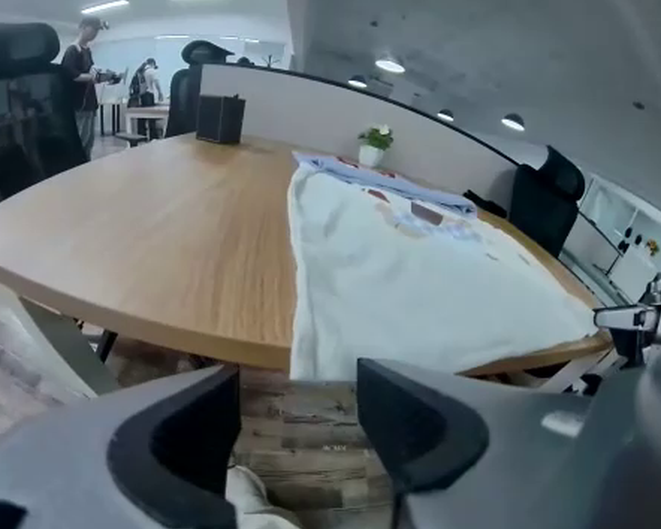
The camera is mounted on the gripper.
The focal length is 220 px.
- the point at x=422, y=171 distance to camera: 867 mm.
- distance between the point at x=331, y=189 and the point at x=166, y=199: 237 mm.
- sensor-to-point at x=205, y=117 distance: 447 mm.
